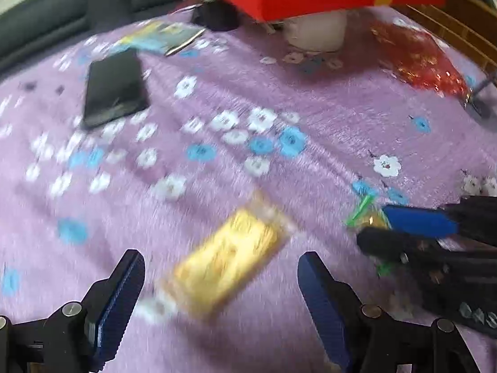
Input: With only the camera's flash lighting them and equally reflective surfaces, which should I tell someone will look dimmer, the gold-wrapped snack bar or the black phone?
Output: the black phone
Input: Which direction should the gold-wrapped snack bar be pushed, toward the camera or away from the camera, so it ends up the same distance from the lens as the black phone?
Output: away from the camera
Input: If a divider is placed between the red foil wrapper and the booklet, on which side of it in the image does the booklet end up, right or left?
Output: left
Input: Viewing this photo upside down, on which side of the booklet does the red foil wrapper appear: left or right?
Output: left
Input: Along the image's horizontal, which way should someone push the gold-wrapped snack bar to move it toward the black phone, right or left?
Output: left
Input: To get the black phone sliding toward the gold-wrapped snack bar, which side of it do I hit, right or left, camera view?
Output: left
